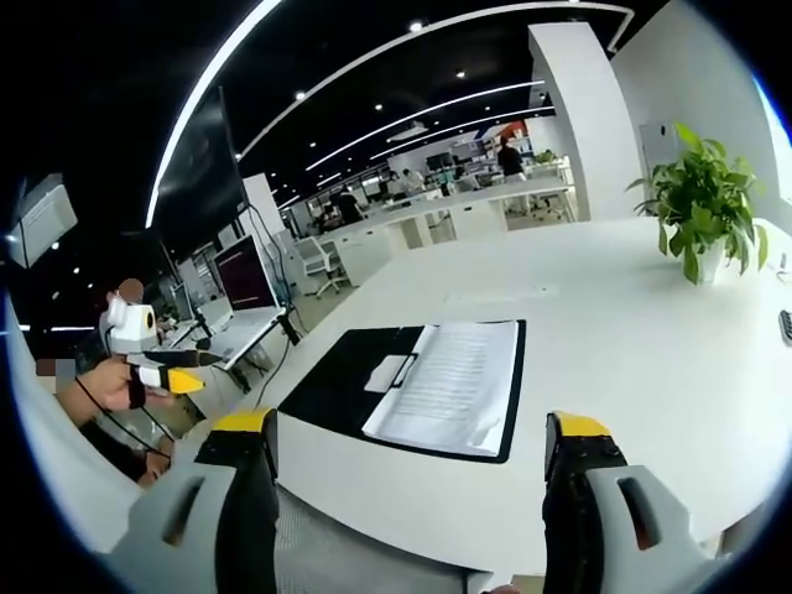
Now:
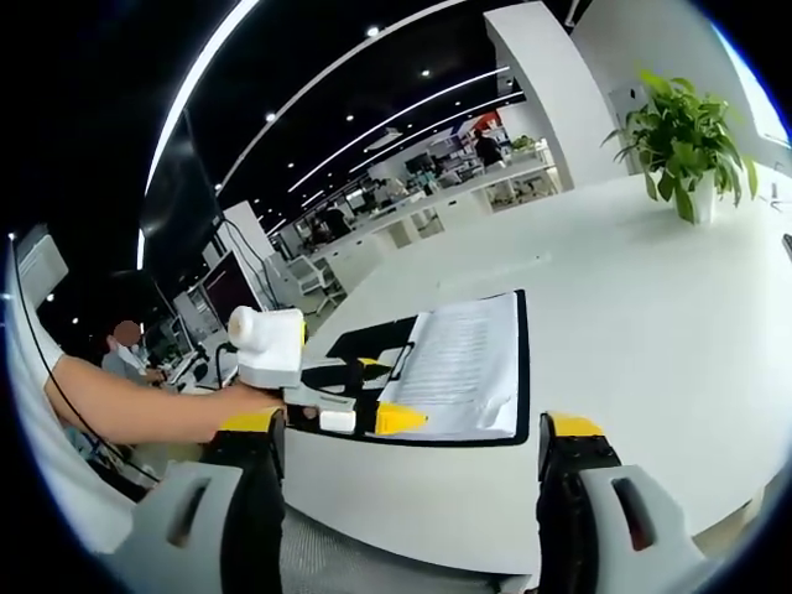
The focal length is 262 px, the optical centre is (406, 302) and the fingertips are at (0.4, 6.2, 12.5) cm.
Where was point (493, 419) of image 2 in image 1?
[481, 440]
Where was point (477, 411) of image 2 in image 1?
[468, 430]
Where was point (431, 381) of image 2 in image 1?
[429, 395]
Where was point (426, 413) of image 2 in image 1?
[422, 424]
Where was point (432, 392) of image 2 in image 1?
[430, 406]
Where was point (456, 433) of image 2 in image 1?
[448, 446]
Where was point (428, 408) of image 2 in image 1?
[425, 420]
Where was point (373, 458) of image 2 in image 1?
[370, 456]
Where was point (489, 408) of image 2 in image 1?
[479, 429]
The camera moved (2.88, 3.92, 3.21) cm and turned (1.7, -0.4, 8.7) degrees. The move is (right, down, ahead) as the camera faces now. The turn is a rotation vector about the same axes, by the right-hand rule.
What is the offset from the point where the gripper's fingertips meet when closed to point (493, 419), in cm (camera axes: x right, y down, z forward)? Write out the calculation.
Match in image 1: (481, 440)
Lens distortion: too large to triangulate
Depth by eye ≈ 26.0 cm
Right of the camera ≈ 9.7 cm
Down from the camera ≈ 13.1 cm
Offset = (right, down, depth) - fingertips = (9.7, 13.1, 26.0) - (0.4, 6.2, 12.5) = (9.3, 6.9, 13.5) cm
Is that point where the fingertips would close? no
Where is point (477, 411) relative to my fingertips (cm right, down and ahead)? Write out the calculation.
Match in image 1: (468, 430)
Lens distortion: too large to triangulate
Depth by eye ≈ 28.4 cm
Right of the camera ≈ 8.3 cm
Down from the camera ≈ 12.9 cm
Offset = (right, down, depth) - fingertips = (8.3, 12.9, 28.4) - (0.4, 6.2, 12.5) = (7.9, 6.7, 15.9) cm
Is that point where the fingertips would close? no
